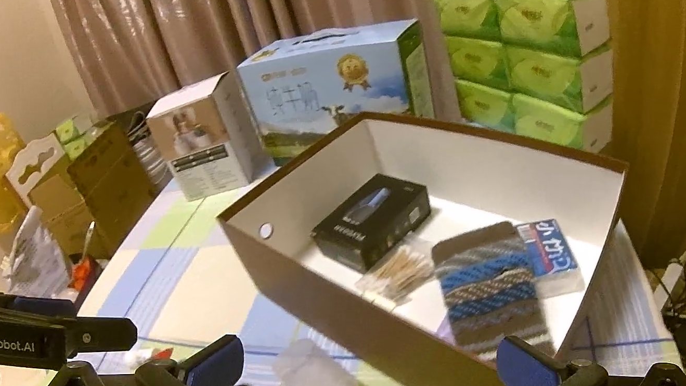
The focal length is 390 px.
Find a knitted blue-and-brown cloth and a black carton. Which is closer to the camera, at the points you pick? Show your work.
Knitted blue-and-brown cloth: pixel (482, 269), depth ≈ 34.6 cm
Black carton: pixel (387, 208), depth ≈ 44.7 cm
Depths: 34.6 < 44.7
Closer to the camera: knitted blue-and-brown cloth
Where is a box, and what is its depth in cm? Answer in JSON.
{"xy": [306, 86], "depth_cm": 54.3}
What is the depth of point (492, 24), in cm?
46.8
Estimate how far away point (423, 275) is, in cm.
41.1
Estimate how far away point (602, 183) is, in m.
0.332
